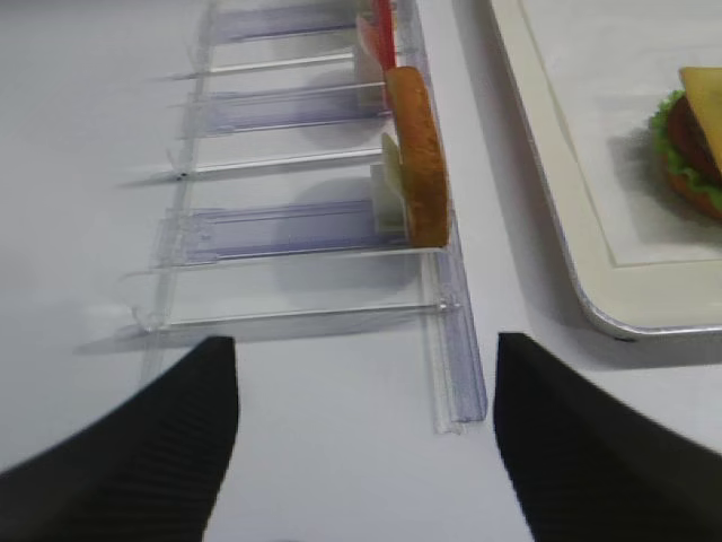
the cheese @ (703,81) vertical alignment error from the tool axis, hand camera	Up: 1.6 inches.
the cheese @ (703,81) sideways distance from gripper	Right: 7.8 inches.
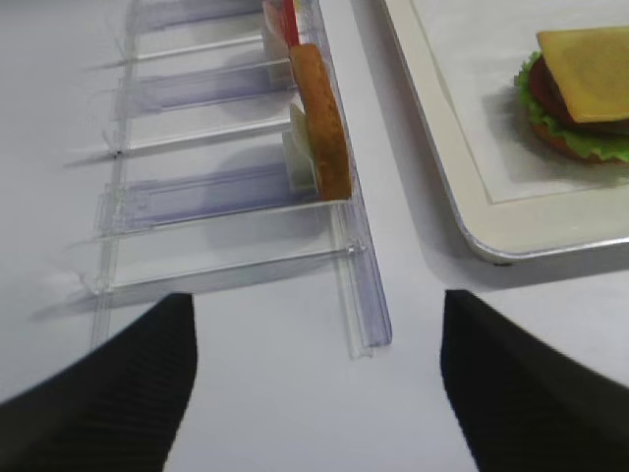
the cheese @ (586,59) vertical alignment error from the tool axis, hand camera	Up: 1.9 inches.
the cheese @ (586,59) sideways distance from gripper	Right: 7.2 inches.
